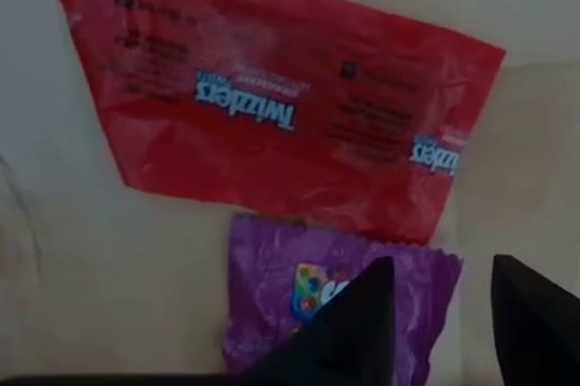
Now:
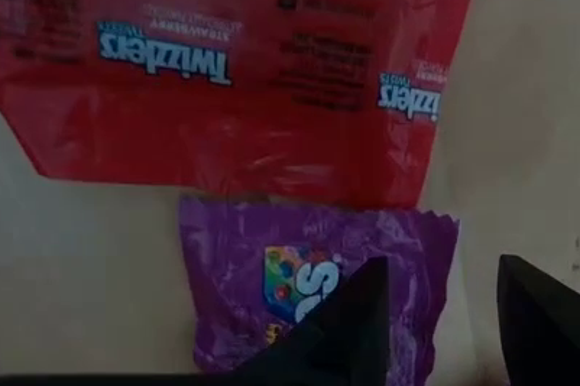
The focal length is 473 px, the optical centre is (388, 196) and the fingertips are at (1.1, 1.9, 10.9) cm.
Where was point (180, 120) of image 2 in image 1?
[247, 154]
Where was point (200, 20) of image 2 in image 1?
[277, 79]
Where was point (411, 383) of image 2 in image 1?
out of view
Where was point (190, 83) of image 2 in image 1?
[261, 126]
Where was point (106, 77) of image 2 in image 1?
[194, 114]
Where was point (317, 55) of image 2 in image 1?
[366, 116]
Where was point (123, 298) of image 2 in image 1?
[169, 295]
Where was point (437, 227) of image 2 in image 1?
[444, 263]
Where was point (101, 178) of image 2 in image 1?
[176, 193]
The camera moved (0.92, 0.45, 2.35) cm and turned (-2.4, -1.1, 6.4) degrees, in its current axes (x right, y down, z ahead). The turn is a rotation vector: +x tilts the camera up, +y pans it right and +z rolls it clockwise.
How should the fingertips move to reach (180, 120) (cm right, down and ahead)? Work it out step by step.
Match in image 1: (247, 154)
Lens distortion: small
With the camera's turn undone = (247, 154) rotated by (2.4, 1.1, -6.4) degrees = (251, 150)
Shift in x = 251 - 180 = 71 px
Pixels from centre = 251 - 388 = -137 px
Depth = (focal length * move right - pixels from centre * move ahead) / shift = (473 * 0.92 - (-137) * 2.35) / 71 = (435.16 - (-321.95)) / 71 = 757.11 / 71 = 10.7 cm
Right of the camera = (x - centre x) * depth / focal length = (180 - 388) * 10.7 / 473 = -4.7 cm
Down from the camera = (y - centre y) * depth / focal length = (120 - 196) * 10.7 / 473 = -1.7 cm
From the fingertips = (right, down, depth) - fingertips = (-4.7, -1.7, 10.7) - (1.1, 1.9, 10.9) = (-5.8, -3.6, -0.2) cm
Between the fingers? no
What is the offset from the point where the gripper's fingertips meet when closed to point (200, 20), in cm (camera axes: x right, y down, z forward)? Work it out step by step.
Match in image 1: (277, 79)
Lens distortion: small
With the camera's turn undone = (277, 79) rotated by (2.4, 1.1, -6.4) degrees = (272, 71)
Shift in x = 272 - 200 = 72 px
Pixels from centre = 272 - 388 = -116 px
Depth = (focal length * move right - pixels from centre * move ahead) / shift = (473 * 0.92 - (-116) * 2.35) / 72 = (435.16 - (-272.6)) / 72 = 707.76 / 72 = 9.8 cm
Right of the camera = (x - centre x) * depth / focal length = (200 - 388) * 9.8 / 473 = -3.9 cm
Down from the camera = (y - centre y) * depth / focal length = (20 - 196) * 9.8 / 473 = -3.6 cm
From the fingertips = (right, down, depth) - fingertips = (-3.9, -3.6, 9.8) - (1.1, 1.9, 10.9) = (-5.0, -5.5, -1.1) cm
Between the fingers? no
